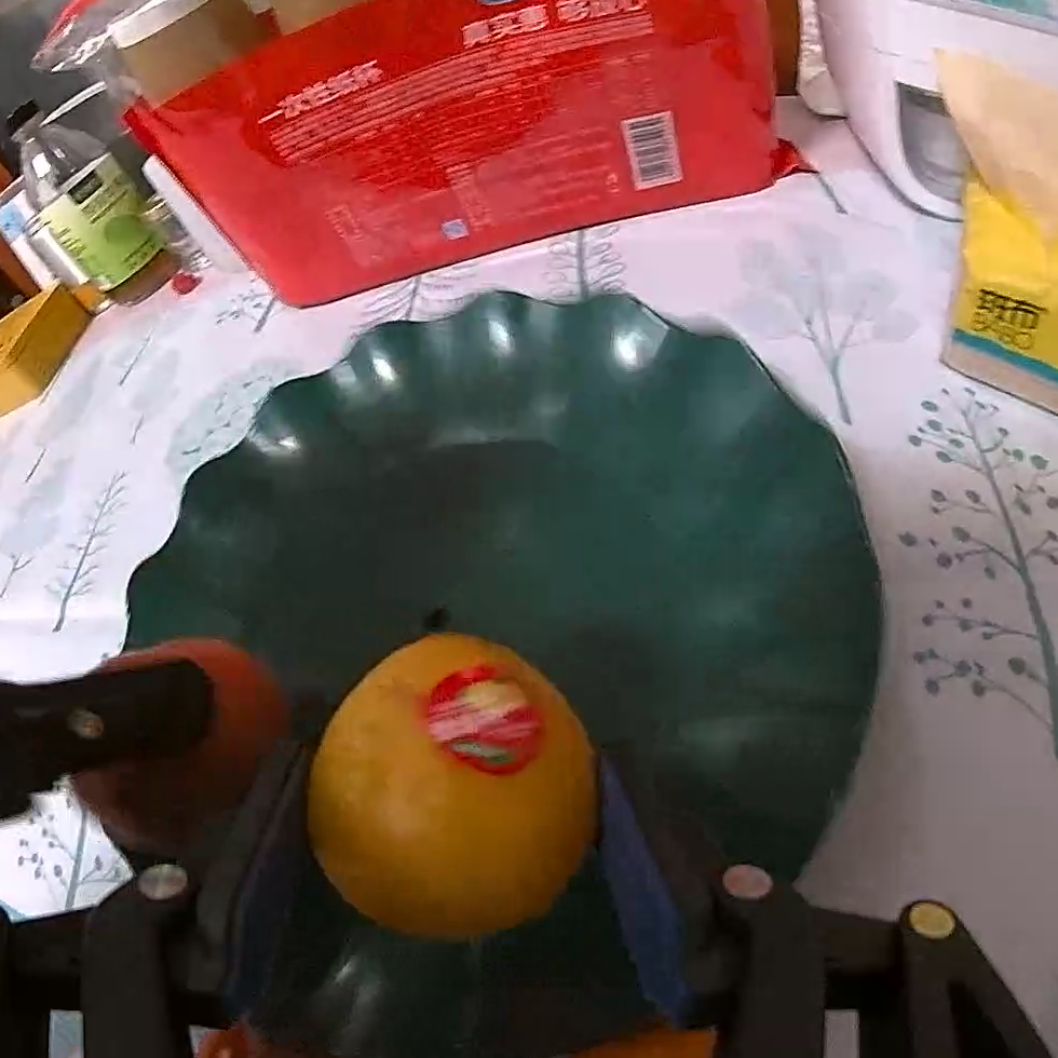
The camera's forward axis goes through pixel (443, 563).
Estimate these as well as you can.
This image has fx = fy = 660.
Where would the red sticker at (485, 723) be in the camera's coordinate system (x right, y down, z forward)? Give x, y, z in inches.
(0.2, 0.8, 3.8)

